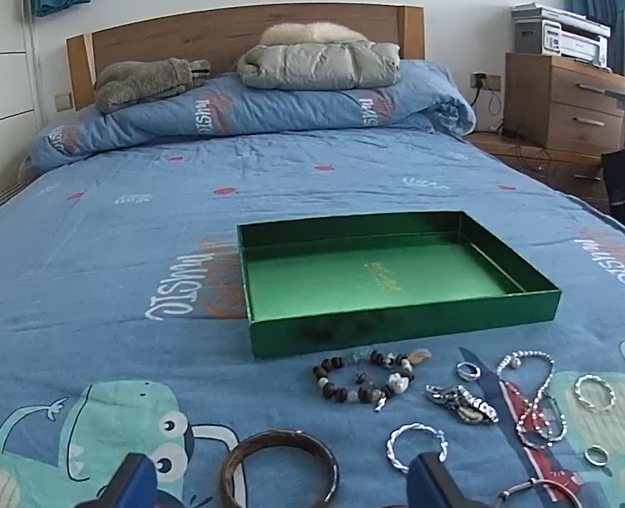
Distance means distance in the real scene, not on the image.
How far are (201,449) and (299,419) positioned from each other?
0.071 m

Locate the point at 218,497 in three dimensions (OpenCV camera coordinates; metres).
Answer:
(-0.057, 0.147, 0.234)

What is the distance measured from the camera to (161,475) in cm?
24.8

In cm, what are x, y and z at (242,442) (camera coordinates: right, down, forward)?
(-4.6, 12.2, 26.6)

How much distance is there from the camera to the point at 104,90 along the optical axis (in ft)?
4.440

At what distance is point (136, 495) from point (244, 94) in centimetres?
146.6

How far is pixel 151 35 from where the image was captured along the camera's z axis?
5.500ft

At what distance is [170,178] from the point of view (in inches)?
36.85

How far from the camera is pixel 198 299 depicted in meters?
0.432

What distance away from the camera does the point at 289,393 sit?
313 mm

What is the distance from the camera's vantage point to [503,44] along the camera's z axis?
6.185 feet

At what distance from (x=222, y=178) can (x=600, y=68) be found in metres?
1.793

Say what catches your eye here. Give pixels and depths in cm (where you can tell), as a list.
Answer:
- dark brown bangle (332, 475)
- empty green tray (404, 324): 35.9 cm
- bead necklace (533, 410)
- beaded bracelet (346, 394)
- thin silver bangle (576, 504)

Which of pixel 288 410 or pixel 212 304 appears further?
pixel 212 304

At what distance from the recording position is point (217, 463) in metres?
0.259

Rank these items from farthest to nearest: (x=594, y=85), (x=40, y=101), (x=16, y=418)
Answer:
1. (x=40, y=101)
2. (x=594, y=85)
3. (x=16, y=418)

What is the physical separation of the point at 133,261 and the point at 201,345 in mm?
228

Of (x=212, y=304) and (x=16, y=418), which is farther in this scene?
(x=212, y=304)
